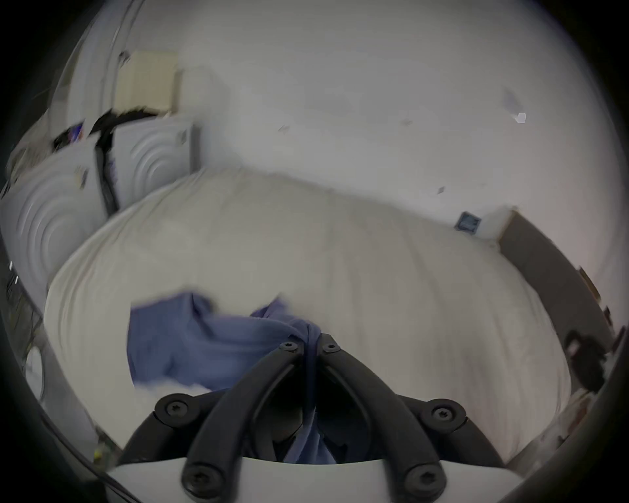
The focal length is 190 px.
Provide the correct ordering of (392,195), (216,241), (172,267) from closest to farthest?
(172,267) < (216,241) < (392,195)

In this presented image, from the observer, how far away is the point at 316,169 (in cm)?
101.4

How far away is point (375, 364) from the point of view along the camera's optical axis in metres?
0.291

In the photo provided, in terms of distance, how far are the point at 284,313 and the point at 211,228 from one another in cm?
34.2

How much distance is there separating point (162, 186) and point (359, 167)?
3.791ft

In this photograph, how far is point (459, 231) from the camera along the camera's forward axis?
999 mm

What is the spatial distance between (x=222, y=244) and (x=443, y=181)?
1.162 metres

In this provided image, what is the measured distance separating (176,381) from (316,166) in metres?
1.096

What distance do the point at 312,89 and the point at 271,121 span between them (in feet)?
0.970

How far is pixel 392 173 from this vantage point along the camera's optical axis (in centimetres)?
93.7

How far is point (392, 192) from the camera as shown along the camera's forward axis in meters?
0.999

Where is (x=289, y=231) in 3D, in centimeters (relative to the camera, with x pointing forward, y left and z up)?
(55.6, 7.7, 6.4)

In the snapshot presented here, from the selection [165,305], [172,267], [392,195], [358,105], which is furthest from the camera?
[392,195]

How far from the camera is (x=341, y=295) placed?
402mm

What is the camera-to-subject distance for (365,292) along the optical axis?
42.2cm

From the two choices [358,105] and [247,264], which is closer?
[247,264]

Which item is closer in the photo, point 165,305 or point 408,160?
point 165,305

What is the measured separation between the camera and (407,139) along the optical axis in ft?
2.656

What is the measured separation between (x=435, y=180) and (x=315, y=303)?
102.6 centimetres

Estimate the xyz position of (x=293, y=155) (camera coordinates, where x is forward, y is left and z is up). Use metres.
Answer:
(0.990, 0.127, 0.564)

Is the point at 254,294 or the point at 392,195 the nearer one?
the point at 254,294

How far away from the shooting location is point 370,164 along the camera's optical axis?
939 millimetres

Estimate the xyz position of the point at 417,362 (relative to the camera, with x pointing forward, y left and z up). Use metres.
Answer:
(0.300, -0.208, -0.224)
